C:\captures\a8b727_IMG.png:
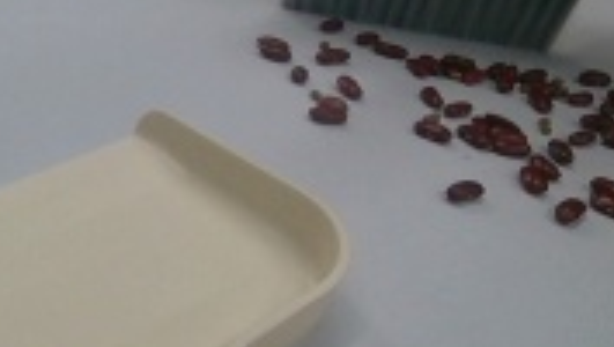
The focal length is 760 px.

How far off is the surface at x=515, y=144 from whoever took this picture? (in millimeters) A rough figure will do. 317 mm
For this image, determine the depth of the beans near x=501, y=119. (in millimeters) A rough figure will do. 333 mm
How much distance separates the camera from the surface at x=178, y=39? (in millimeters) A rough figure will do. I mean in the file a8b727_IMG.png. 352 mm
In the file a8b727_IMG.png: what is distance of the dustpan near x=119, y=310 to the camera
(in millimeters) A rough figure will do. 192 mm
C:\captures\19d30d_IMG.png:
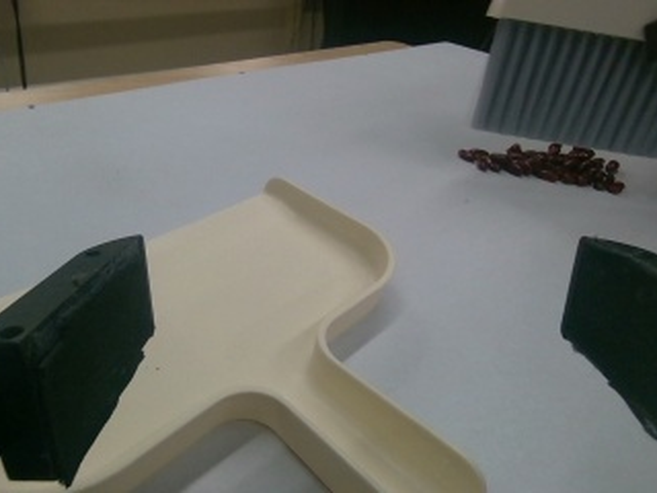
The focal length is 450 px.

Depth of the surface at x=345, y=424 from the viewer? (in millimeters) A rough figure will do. 149 mm
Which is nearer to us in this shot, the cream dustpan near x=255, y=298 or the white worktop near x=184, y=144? the cream dustpan
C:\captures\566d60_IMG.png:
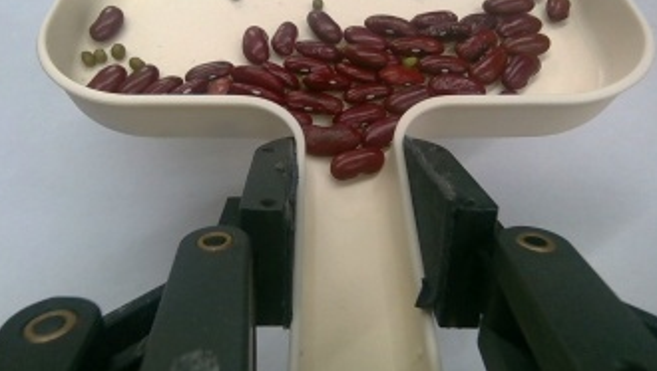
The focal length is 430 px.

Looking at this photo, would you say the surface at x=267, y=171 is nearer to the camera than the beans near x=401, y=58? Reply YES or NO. YES
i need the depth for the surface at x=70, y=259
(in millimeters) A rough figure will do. 152 mm
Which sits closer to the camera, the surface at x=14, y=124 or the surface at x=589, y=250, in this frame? the surface at x=589, y=250
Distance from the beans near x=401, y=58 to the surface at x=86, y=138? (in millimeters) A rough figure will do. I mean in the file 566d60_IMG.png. 143 mm
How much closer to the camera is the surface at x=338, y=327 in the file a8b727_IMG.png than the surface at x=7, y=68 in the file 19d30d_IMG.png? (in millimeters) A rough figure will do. 1011 mm
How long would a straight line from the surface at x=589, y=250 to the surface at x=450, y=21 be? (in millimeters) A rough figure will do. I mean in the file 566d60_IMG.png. 97 mm
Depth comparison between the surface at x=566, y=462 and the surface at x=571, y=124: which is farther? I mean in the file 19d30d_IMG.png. the surface at x=571, y=124
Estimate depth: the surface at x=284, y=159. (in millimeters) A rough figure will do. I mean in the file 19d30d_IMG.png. 308 mm
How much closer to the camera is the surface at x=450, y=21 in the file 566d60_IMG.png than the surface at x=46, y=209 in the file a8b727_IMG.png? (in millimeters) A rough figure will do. 83 mm
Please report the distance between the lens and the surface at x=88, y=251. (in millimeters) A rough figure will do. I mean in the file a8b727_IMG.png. 209 mm
